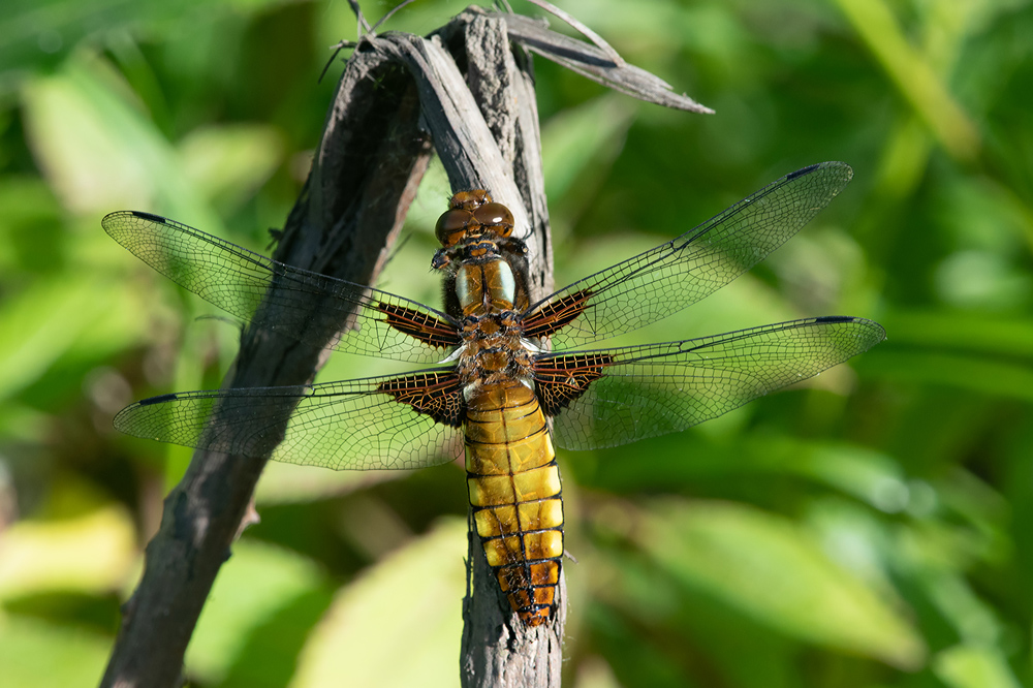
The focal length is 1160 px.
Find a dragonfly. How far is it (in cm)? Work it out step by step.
Location: (499, 361)
Edges: (115, 423), (883, 330)
Apparent size = √((883 - 115)² + (423 - 330)²) = 774 px
Real size ≈ 7.3 cm
Distance from the camera = focal length × real size / apparent size = 1160 × 7.3 / 774 = 10.9 cm
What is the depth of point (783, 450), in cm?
16.0
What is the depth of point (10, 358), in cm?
16.1
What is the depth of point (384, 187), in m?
0.097
